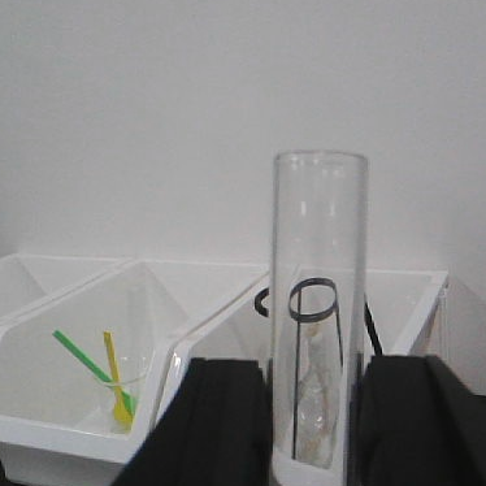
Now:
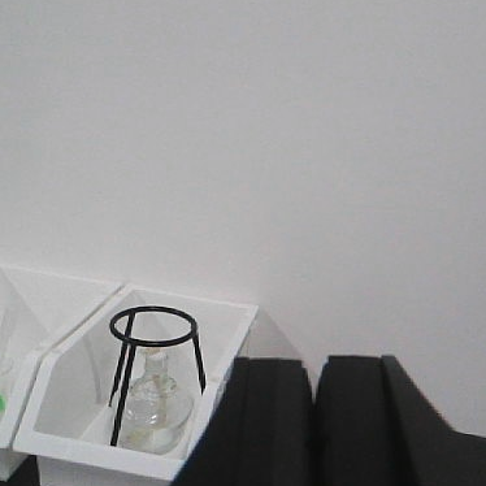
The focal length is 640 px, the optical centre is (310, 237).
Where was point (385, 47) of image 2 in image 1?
out of view
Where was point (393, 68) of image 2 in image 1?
out of view
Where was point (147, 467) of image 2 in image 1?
[315, 483]
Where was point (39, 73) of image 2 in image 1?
[153, 26]
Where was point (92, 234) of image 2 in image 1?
[235, 208]
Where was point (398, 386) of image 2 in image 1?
on the gripper
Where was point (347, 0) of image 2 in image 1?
out of view
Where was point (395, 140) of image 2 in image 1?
out of view
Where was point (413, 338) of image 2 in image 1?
out of view
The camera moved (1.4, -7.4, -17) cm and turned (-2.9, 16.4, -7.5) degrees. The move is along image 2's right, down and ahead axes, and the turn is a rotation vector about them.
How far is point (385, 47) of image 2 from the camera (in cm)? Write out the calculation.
In image 1: out of view, so can't triangulate
Estimated depth ≈ 64.3 cm
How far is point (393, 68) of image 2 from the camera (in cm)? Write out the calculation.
In image 1: out of view, so can't triangulate
Estimated depth ≈ 64.8 cm
